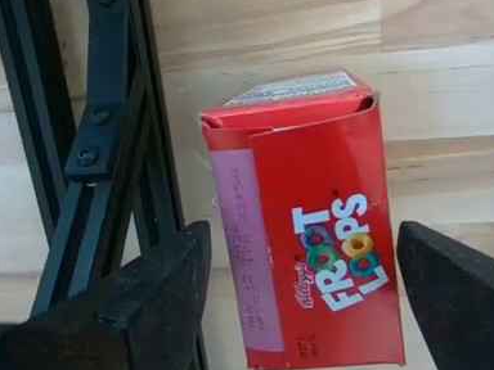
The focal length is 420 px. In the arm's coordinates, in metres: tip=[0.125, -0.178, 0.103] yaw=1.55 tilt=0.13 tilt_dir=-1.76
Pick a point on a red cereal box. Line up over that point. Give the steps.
Red cereal box: pixel (310, 239)
Going straight down, the gripper lands at: (305, 238)
Offset right in the image ≈ 0.002 m
Offset up in the image ≈ 0.004 m
Image right, in the arm's axes = (cos(yaw), sin(yaw)) = (cos(1.55), sin(1.55)) = (0.021, 1.000)
Image up, in the arm's axes = (-sin(yaw), cos(yaw)) = (-1.000, 0.021)
Move = offset right × image right + offset up × image up = 0.002 × (0.021, 1.000) + 0.004 × (-1.000, 0.021) = (-0.004, 0.002) m
Goal = tip + move = (0.125, -0.178) + (-0.004, 0.002) = (0.121, -0.176) m
Length of the move = √((-0.004)² + 0.002²) = 0.004 m
Already lined up (within 0.02 m)? 0.004 < 0.02, so yes
